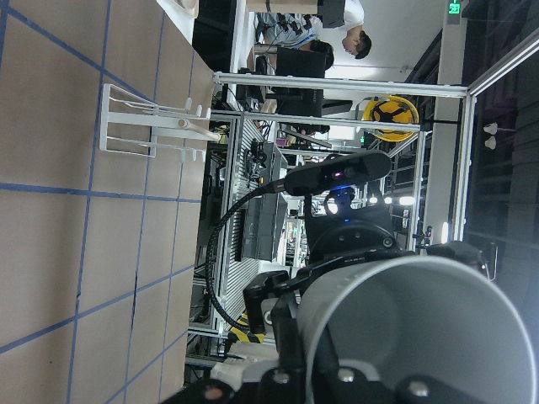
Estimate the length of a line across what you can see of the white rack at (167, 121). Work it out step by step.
Actual size ≈ 22.7 cm
Edges: (101, 116), (209, 130)
Size in pixels = √((209 − 101)² + (130 − 116)²) = 109 px
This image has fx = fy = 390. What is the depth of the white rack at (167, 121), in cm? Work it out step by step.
Distance from the camera = focal length × actual size / size in pixels = 390 × 22.7 / 109 = 81.2 cm
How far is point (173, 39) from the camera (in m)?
1.070
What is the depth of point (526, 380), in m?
0.136
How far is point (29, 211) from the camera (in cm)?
60.3
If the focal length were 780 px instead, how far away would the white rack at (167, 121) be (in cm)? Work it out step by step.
Distance from the camera = focal length × actual size / size in pixels = 780 × 22.7 / 109 = 162.4 cm
